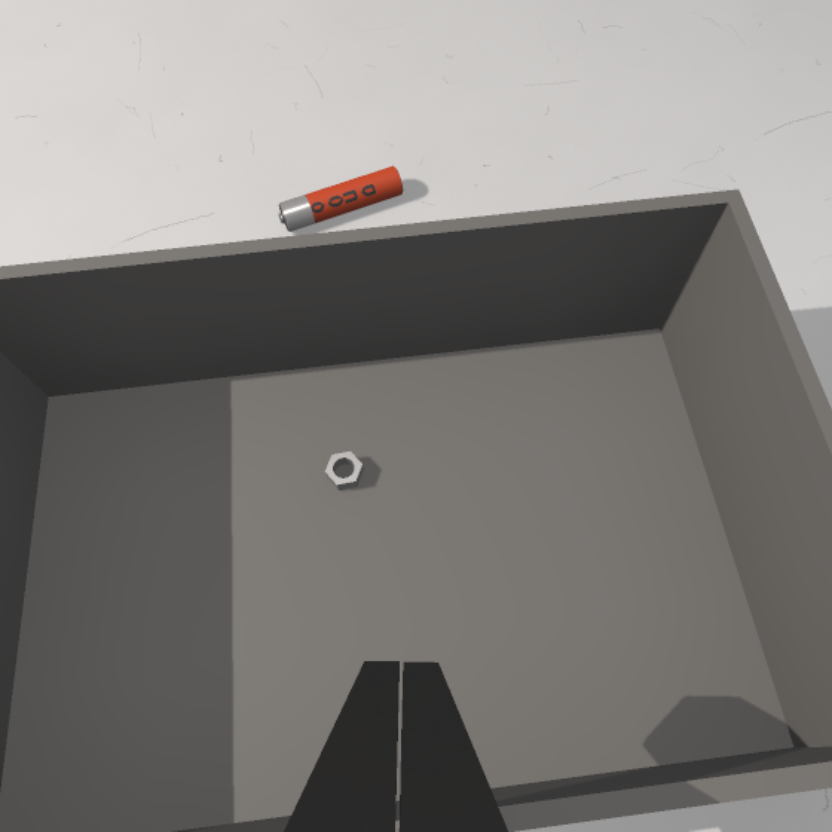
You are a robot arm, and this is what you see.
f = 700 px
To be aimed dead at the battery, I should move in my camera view up.
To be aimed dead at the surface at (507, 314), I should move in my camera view up.
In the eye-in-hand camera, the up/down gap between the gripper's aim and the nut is 0.3 inches up.
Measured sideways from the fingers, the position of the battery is 0.9 inches to the left.
